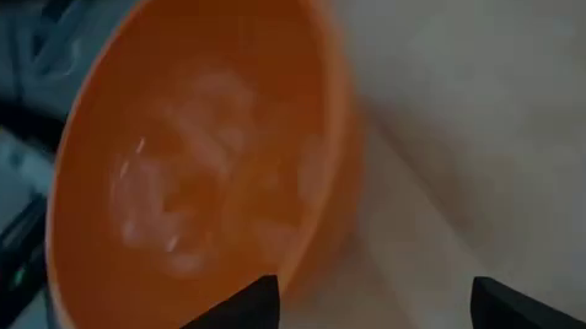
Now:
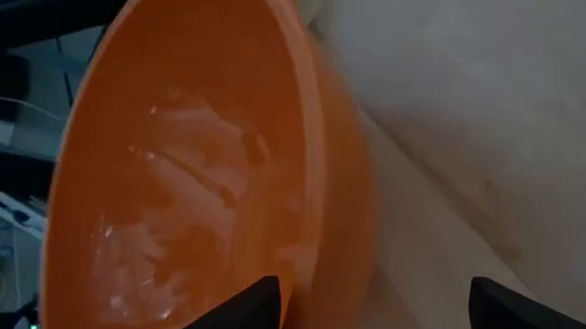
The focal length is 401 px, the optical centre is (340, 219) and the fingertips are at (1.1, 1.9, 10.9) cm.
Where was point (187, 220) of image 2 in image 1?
[193, 166]
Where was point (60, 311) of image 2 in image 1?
[69, 232]
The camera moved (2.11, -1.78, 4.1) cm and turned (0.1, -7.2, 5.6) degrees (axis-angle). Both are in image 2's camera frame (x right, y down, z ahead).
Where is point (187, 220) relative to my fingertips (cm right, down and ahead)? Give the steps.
Match in image 1: (193, 166)
Lens distortion: small
Corrected for the turn = (193, 166) rotated by (-0.1, 7.2, -5.6) degrees = (244, 180)
Shift in x = 244 - 187 = 57 px
Pixels from centre = 244 - 340 = -96 px
Depth = (focal length · move right - pixels from centre · move ahead) / shift = (401 · 2.11 - (-96) · 4.1) / 57 = (846.11 - (-393.6)) / 57 = 1239.71 / 57 = 21.7 cm
Right of the camera = (x - centre x) · depth / focal length = (187 - 340) · 21.7 / 401 = -8.3 cm
Down from the camera = (y - centre y) · depth / focal length = (220 - 219) · 21.7 / 401 = 0.1 cm
Offset = (right, down, depth) - fingertips = (-8.3, 0.1, 21.7) - (1.1, 1.9, 10.9) = (-9.4, -1.8, 10.8) cm
If I closed now, would that point be between the fingertips? no
